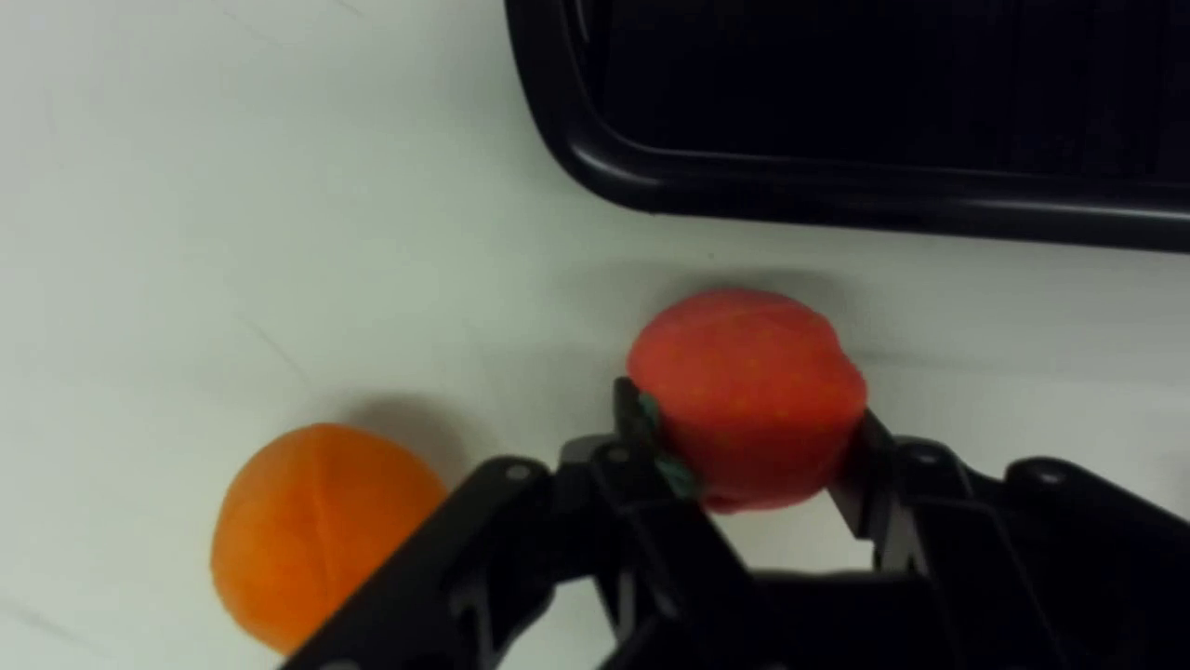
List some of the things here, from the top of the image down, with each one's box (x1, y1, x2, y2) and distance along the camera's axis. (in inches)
1. black plastic tray: [506, 0, 1190, 251], 7.0 in
2. orange plush ball: [628, 289, 866, 512], 5.3 in
3. orange plush ball: [211, 424, 446, 655], 6.1 in

